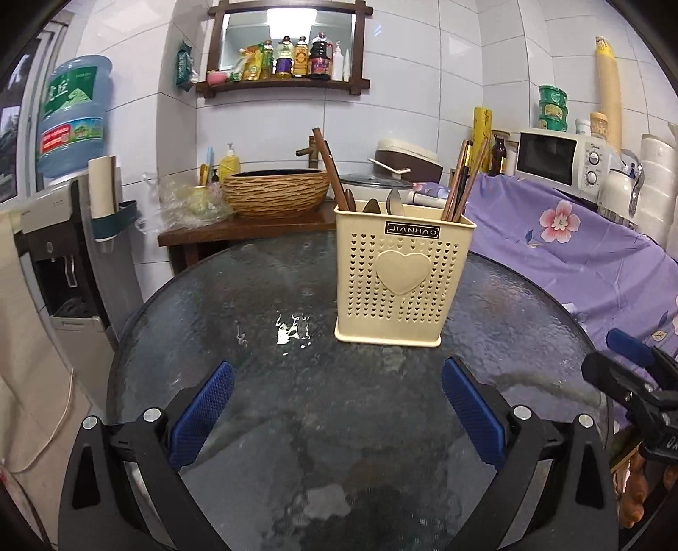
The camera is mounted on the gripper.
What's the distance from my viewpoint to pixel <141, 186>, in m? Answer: About 0.632 m.
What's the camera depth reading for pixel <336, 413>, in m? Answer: About 0.219 m.
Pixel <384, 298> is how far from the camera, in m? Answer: About 0.277 m.
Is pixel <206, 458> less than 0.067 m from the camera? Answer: No.
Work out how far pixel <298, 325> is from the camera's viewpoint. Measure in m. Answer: About 0.337 m.
